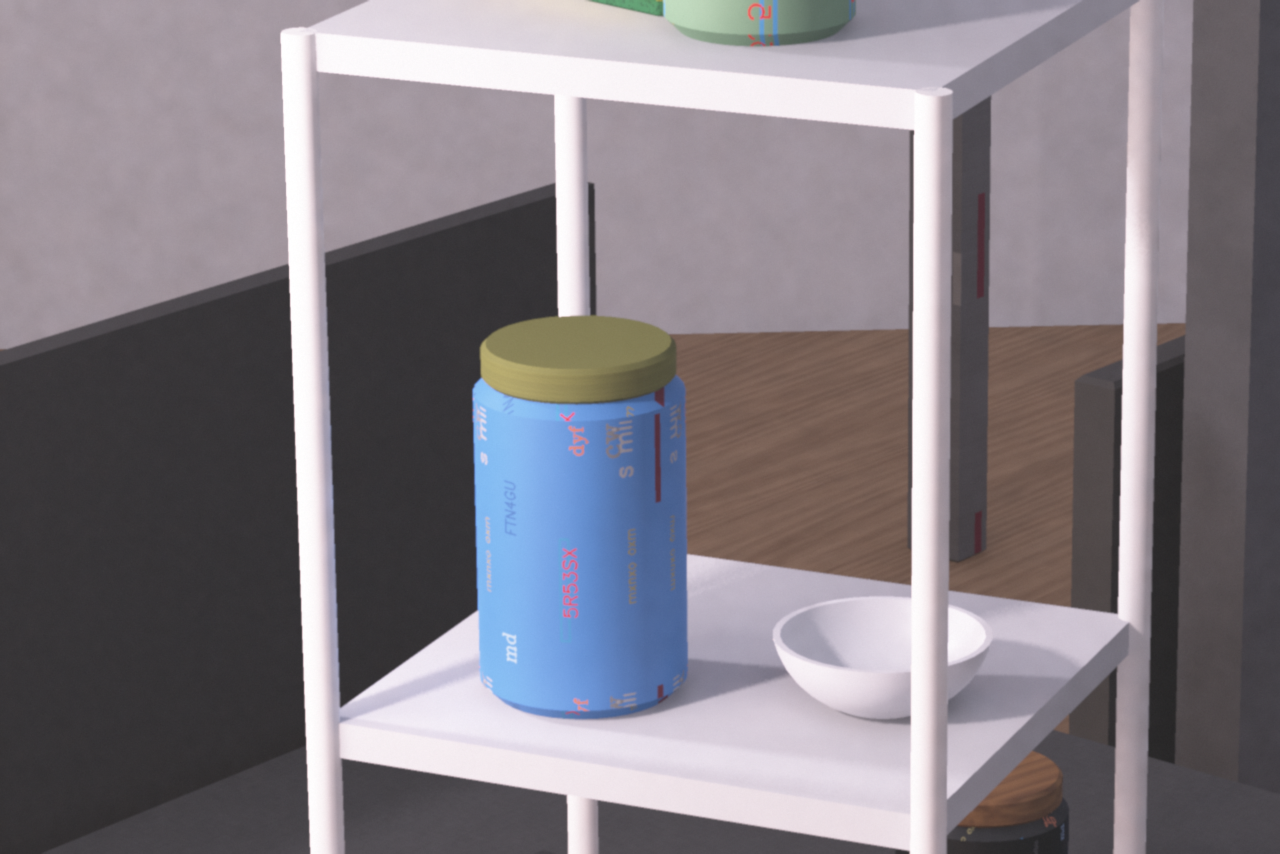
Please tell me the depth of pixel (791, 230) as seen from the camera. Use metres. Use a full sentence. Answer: From the viewpoint of this photo, pixel (791, 230) is 5.60 meters away.
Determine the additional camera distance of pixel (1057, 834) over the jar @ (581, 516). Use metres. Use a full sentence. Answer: Along the optical axis, pixel (1057, 834) lies beyond the jar @ (581, 516) by 0.47 meters.
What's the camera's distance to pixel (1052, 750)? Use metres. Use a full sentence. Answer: The distance between the camera and pixel (1052, 750) comes out to 2.72 meters.
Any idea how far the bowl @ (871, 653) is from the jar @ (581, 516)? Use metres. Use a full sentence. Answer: The distance of the bowl @ (871, 653) from the jar @ (581, 516) is about 0.15 meters.
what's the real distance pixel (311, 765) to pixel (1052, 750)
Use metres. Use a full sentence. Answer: The actual distance between pixel (311, 765) and pixel (1052, 750) is close to 0.86 meters.
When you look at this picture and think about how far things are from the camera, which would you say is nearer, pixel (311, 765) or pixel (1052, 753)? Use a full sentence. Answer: In the comparison between pixel (311, 765) and pixel (1052, 753), the closer to the camera is pixel (311, 765).
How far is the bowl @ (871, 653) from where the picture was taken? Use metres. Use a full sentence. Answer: The photo places the bowl @ (871, 653) at a depth of 1.98 meters.
